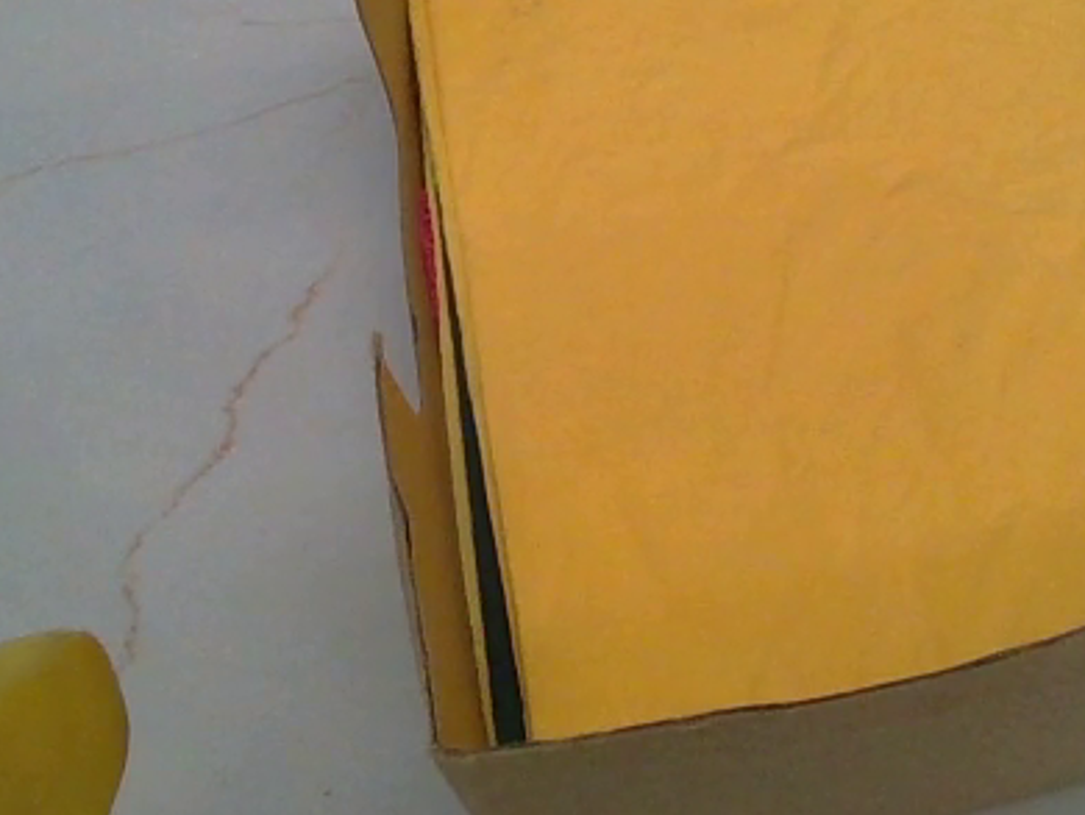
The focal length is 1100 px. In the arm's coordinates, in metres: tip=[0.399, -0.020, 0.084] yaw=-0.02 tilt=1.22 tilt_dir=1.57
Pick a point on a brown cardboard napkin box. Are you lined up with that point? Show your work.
Brown cardboard napkin box: at (652, 808)
Where the gripper would land, going straight down: (676, 772)
Offset right in the image ≈ -0.004 m
Offset up in the image ≈ 0.001 m
Image right, in the arm's axes = (cos(yaw), sin(yaw)) = (cos(-0.02), sin(-0.02)) = (1.000, -0.020)
Image up, in the arm's axes = (-sin(yaw), cos(yaw)) = (0.020, 1.000)
Move = offset right × image right + offset up × image up = -0.004 × (1.000, -0.020) + 0.001 × (0.020, 1.000) = (-0.004, 0.001) m
New position = tip + move = (0.399, -0.020) + (-0.004, 0.001) = (0.395, -0.019) m
Distance to move = √((-0.004)² + 0.001²) = 0.004 m
Lined up (within 0.02 m)? 0.004 < 0.02, so yes
